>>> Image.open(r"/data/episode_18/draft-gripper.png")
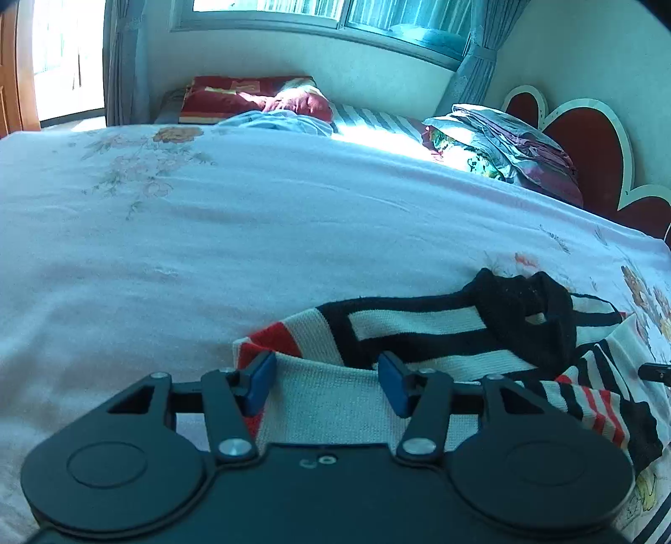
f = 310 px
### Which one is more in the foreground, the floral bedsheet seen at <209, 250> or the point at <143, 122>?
the floral bedsheet seen at <209, 250>

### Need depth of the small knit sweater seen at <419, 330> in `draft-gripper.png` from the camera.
~19.6 cm

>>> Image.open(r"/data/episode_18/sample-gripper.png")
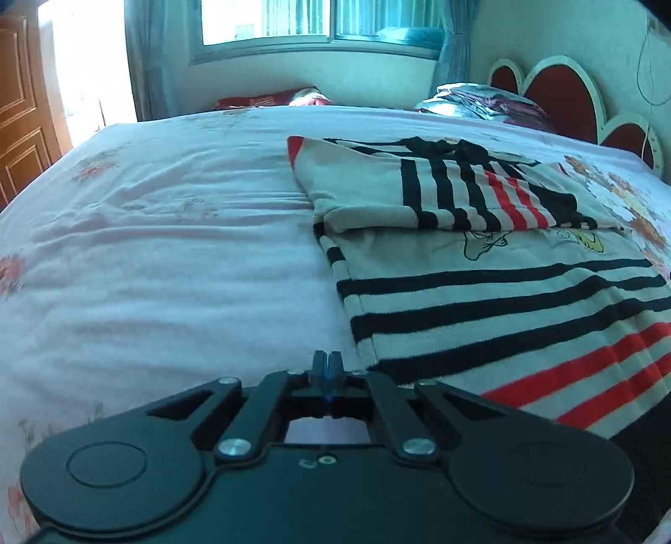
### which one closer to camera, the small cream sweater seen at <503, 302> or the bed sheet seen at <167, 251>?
the small cream sweater

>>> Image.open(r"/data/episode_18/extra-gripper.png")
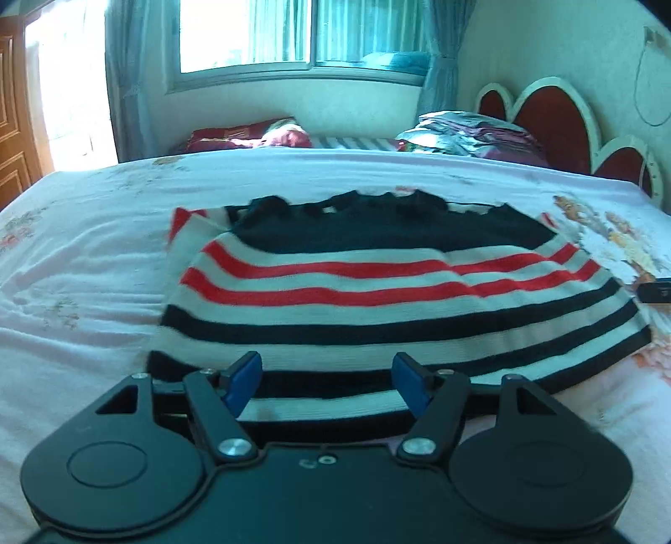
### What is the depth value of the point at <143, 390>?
~7.8 cm

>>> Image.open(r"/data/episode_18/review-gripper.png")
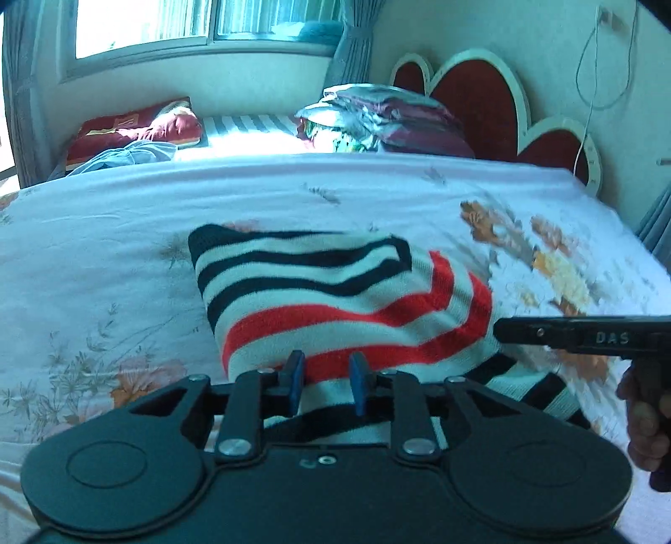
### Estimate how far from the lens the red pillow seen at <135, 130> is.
~105.3 cm

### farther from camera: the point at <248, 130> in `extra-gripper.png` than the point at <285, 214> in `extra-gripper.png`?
yes

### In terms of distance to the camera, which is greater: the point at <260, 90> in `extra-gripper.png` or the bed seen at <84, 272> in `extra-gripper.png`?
the point at <260, 90> in `extra-gripper.png`

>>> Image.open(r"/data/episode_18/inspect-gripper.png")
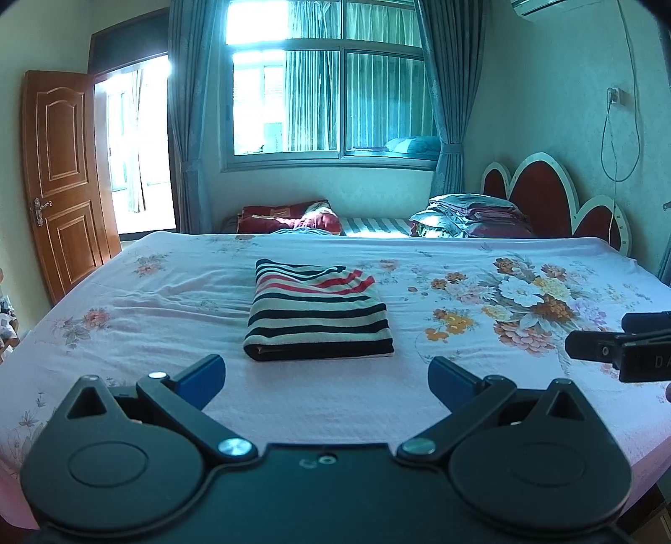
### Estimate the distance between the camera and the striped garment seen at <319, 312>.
~49.5 cm

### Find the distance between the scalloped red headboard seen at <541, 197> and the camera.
~153.7 cm

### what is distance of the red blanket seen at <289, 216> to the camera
~201.9 cm

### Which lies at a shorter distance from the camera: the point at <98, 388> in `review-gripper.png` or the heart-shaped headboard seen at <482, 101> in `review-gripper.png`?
the point at <98, 388> in `review-gripper.png`

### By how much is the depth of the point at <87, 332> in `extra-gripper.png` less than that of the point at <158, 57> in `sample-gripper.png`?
105.1 cm

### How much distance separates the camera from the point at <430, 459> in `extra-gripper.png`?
~5.5 cm

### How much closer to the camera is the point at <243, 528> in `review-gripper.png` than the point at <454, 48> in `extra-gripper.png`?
141.8 cm

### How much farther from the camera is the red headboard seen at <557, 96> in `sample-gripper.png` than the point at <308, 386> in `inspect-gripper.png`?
74.7 cm

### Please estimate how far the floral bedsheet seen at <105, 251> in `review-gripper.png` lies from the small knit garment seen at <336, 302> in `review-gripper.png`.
~24.6 cm

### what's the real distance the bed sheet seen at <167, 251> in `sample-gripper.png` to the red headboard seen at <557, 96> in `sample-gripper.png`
~197.5 cm

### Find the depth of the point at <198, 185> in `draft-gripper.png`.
~25.5 cm

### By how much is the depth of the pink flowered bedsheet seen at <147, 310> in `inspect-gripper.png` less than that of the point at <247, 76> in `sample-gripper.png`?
103.2 cm

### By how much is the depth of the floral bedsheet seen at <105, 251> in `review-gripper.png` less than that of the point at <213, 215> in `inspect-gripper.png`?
194.7 cm

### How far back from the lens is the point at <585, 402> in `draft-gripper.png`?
~16.0 cm

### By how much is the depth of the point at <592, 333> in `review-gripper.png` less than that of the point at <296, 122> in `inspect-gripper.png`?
200.3 cm

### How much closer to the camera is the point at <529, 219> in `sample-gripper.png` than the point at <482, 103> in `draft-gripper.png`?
126.2 cm

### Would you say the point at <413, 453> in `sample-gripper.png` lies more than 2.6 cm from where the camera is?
yes

